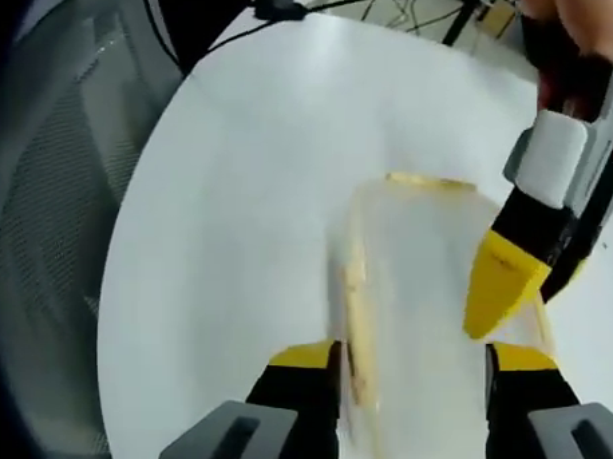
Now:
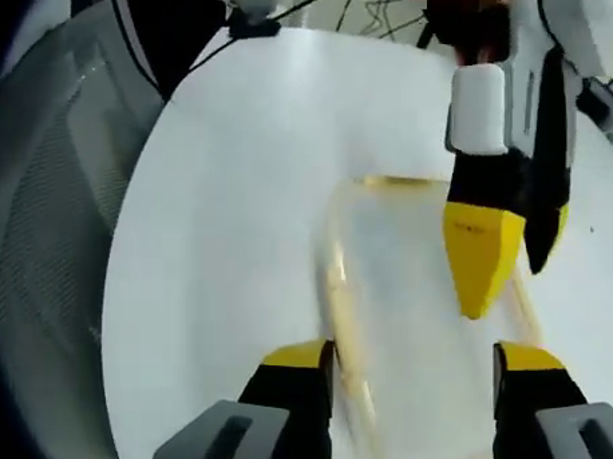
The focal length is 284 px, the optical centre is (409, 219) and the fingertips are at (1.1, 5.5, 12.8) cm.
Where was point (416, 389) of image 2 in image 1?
[425, 397]
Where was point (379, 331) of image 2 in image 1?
[392, 335]
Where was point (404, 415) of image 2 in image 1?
[410, 422]
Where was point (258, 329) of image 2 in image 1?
[265, 325]
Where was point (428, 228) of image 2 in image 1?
[454, 236]
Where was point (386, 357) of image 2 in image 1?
[397, 363]
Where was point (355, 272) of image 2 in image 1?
[376, 273]
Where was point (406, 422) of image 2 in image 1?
[410, 429]
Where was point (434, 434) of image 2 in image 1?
[437, 444]
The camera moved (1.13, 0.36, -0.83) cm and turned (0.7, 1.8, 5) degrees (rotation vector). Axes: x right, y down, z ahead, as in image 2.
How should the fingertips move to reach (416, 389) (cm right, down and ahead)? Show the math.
In image 1: (425, 397)
Lens distortion: too large to triangulate
Depth: about 17.2 cm
Right of the camera: about 0.5 cm
Down from the camera: about 11.8 cm
From the fingertips = (right, down, depth) - fingertips = (0.5, 11.8, 17.2) - (1.1, 5.5, 12.8) = (-0.6, 6.3, 4.4) cm
Is that point where the fingertips would close? no
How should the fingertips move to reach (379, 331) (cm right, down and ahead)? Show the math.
In image 1: (392, 335)
Lens distortion: too large to triangulate
Depth: about 18.9 cm
Right of the camera: about -2.1 cm
Down from the camera: about 7.9 cm
From the fingertips = (right, down, depth) - fingertips = (-2.1, 7.9, 18.9) - (1.1, 5.5, 12.8) = (-3.2, 2.4, 6.1) cm
Is that point where the fingertips would close? no
